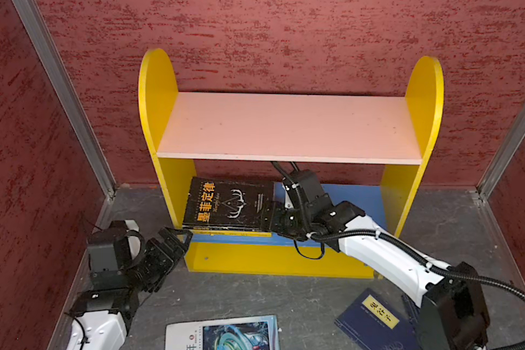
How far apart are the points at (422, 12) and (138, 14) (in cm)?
63.2
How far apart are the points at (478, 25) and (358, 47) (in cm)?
27.1
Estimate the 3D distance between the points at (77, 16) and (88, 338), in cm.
75.1
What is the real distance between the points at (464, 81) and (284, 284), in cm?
69.9
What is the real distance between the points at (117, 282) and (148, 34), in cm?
60.3
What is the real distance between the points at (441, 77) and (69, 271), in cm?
99.7
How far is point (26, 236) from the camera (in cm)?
87.1
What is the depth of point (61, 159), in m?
1.015
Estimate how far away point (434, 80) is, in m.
0.668
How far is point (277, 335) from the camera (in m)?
0.925
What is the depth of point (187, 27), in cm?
89.3
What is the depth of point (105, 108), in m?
1.067
